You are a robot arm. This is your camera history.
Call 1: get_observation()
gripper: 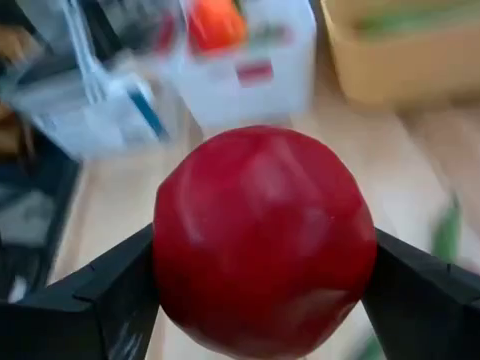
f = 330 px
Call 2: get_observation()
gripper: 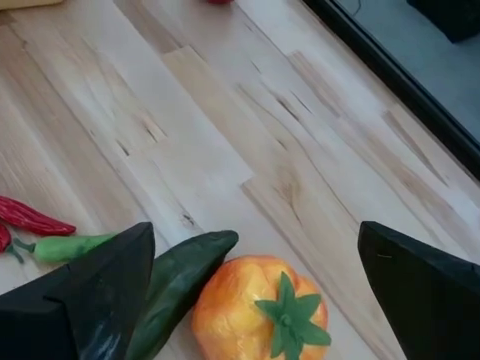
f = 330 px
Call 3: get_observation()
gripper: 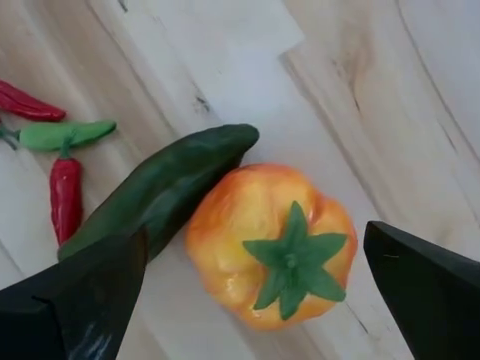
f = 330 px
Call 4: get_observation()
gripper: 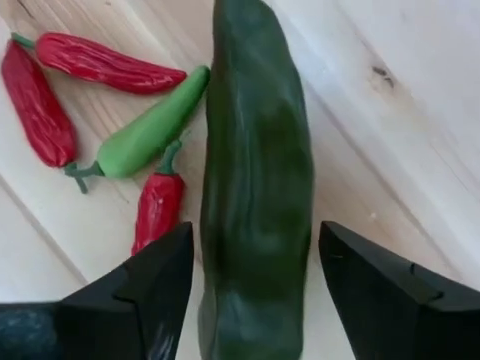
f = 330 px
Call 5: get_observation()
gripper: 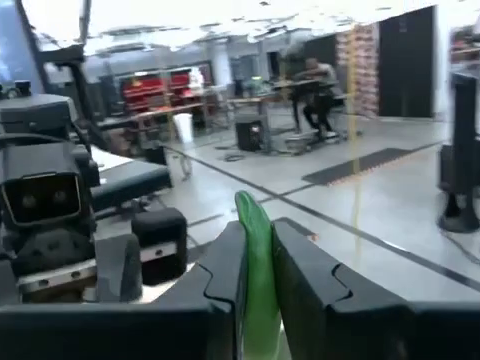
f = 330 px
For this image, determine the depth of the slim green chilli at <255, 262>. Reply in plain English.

Seen from the camera, the slim green chilli at <255, 262> lies at a depth of 3.7 inches.

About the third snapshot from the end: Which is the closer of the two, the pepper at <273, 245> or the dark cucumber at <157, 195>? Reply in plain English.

Between the dark cucumber at <157, 195> and the pepper at <273, 245>, the nearer to the camera turns out to be the pepper.

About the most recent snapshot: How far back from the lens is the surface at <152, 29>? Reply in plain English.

Seen from the camera, the surface at <152, 29> lies at a depth of 176.1 inches.

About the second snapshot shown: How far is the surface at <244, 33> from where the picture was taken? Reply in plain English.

The estimated depth of the surface at <244, 33> from the camera is 14.3 inches.

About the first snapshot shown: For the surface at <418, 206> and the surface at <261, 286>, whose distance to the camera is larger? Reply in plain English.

Of the surface at <418, 206> and the surface at <261, 286>, the one farther from the camera is the surface at <418, 206>.

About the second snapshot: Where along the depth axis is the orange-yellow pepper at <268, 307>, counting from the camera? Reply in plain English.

The depth of the orange-yellow pepper at <268, 307> is 6.8 inches.

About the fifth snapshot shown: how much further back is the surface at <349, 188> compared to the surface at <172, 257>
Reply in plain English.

The surface at <349, 188> is more remote from the camera than the surface at <172, 257> by 119.8 inches.

